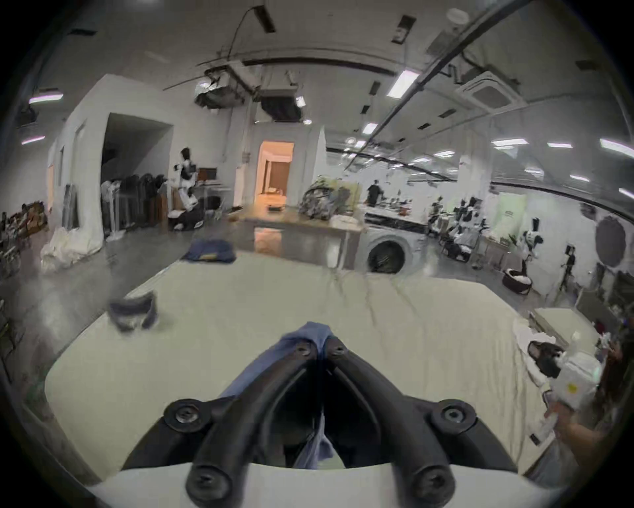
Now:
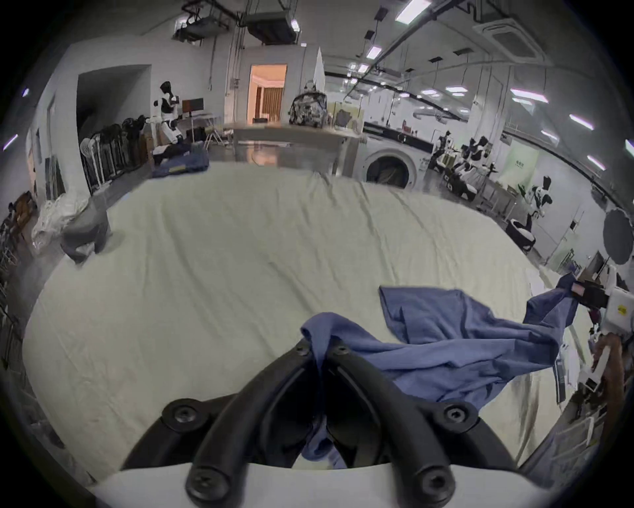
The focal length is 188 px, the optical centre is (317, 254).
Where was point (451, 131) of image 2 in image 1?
[443, 195]
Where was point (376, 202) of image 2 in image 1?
[378, 296]
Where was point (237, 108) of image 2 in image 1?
[247, 182]
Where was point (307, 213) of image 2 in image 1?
[325, 313]
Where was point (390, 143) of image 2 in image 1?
[388, 229]
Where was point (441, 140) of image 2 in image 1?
[434, 206]
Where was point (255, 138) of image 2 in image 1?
[270, 226]
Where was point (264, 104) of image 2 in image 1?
[271, 178]
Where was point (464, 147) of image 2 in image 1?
[456, 209]
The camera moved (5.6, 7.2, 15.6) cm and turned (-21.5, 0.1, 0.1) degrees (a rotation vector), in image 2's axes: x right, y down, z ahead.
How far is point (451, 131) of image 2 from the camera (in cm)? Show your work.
Match in image 1: (443, 195)
Lens distortion: too large to triangulate
Estimated depth ≈ 464.5 cm
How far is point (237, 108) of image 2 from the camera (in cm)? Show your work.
Match in image 1: (247, 182)
Lens distortion: too large to triangulate
Estimated depth ≈ 439.5 cm
